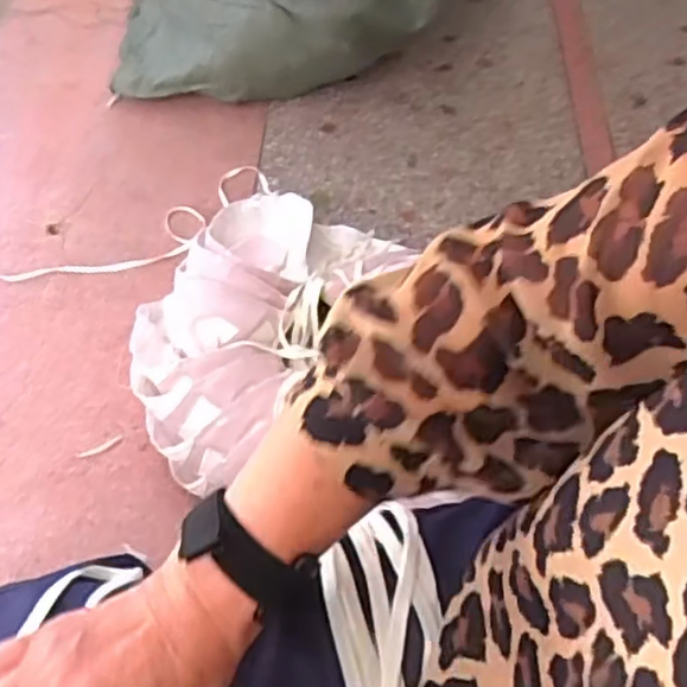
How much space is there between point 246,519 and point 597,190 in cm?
19.9

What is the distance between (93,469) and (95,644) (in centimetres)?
61.0

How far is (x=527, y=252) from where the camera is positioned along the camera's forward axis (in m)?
0.303

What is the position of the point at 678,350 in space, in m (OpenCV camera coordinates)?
(0.120, 0.001, 0.294)

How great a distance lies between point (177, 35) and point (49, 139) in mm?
271

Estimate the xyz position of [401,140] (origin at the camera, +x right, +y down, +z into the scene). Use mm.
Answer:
(98, -349, 1281)

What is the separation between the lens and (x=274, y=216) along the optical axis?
3.574ft

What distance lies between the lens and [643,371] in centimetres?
30.2

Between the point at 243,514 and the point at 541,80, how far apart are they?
128.6 cm

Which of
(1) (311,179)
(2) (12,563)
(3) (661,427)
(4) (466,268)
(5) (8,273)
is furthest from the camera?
(1) (311,179)

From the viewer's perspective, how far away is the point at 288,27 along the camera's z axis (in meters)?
1.107

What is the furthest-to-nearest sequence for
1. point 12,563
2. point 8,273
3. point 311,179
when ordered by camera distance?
point 311,179
point 8,273
point 12,563

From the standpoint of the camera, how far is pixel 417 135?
1295 mm

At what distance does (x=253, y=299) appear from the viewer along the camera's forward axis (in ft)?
2.957

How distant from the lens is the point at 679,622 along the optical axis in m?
0.234

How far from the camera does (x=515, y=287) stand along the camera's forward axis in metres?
0.302

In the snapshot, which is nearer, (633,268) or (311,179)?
(633,268)

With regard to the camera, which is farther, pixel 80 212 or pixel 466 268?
pixel 80 212

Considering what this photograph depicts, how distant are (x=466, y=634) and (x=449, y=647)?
0.014 metres

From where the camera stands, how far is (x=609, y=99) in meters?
1.446

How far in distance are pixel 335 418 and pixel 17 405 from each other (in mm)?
733

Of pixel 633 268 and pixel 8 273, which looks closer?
pixel 633 268

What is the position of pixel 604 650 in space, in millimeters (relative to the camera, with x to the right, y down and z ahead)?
(84, 99, 279)
